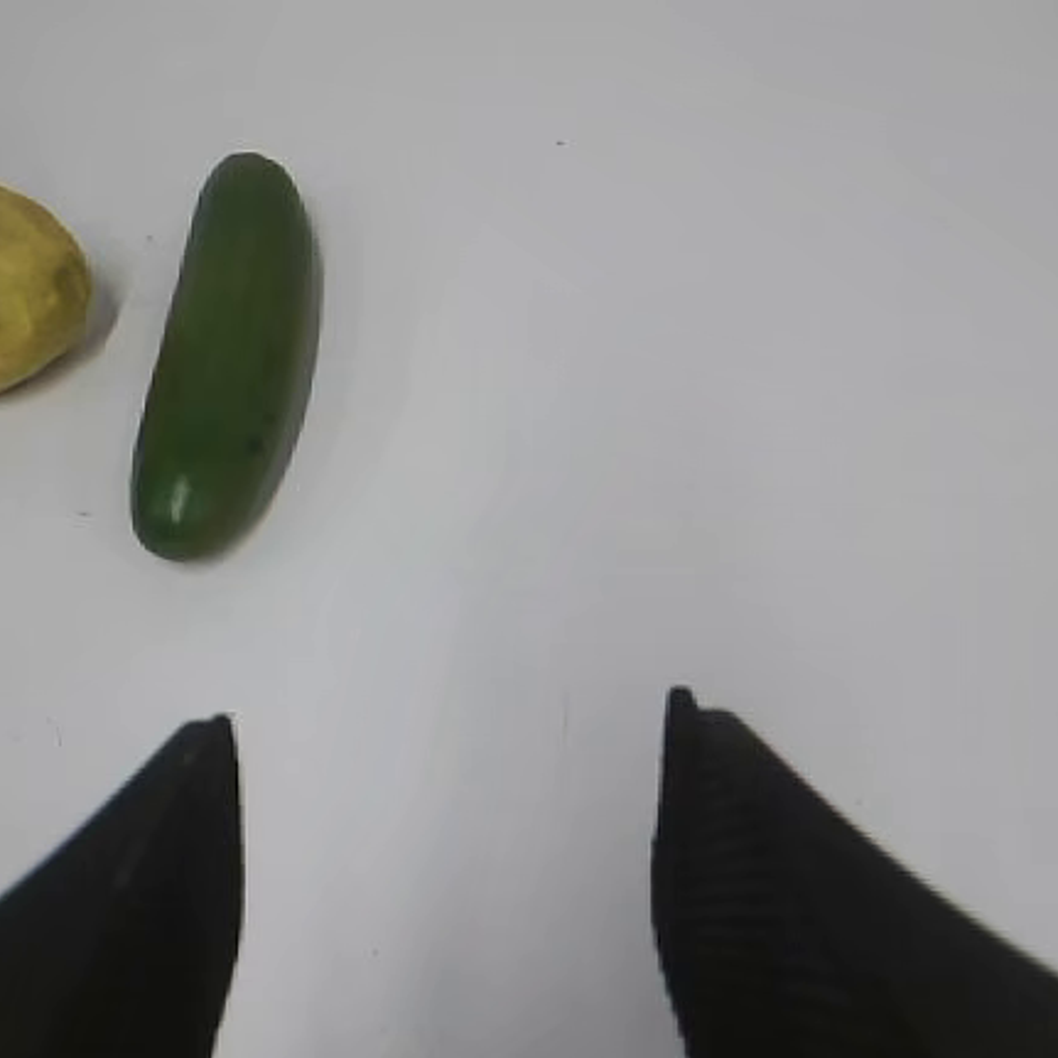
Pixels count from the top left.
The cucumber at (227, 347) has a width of 5.3 centimetres.
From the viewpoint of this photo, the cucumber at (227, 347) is 40.2 centimetres away.
